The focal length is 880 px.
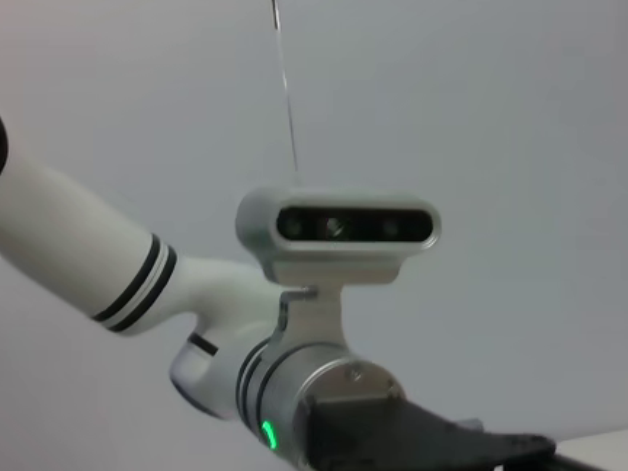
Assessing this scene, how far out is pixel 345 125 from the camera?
2.876 ft

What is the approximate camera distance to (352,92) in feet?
2.879

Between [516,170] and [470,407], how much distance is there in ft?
0.812

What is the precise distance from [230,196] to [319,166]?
92mm

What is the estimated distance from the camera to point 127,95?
842mm

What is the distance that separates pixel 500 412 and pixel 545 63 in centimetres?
36.6

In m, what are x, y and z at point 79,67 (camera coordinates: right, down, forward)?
(-0.217, -0.156, 0.835)

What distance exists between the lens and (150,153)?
0.845 meters

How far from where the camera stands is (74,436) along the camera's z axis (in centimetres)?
82.9

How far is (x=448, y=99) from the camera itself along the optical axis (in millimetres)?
891

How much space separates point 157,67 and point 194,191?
0.122 meters

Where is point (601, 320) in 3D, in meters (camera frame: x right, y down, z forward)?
(0.301, 0.090, 0.911)

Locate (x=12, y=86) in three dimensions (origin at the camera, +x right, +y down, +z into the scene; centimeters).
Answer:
(-27.3, -13.6, 82.6)

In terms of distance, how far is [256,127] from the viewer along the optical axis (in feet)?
2.824

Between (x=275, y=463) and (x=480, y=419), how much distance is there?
209 mm

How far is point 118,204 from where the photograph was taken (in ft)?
2.747

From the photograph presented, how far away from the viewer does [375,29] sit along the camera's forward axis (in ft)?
2.891

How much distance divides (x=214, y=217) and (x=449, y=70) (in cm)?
28.2
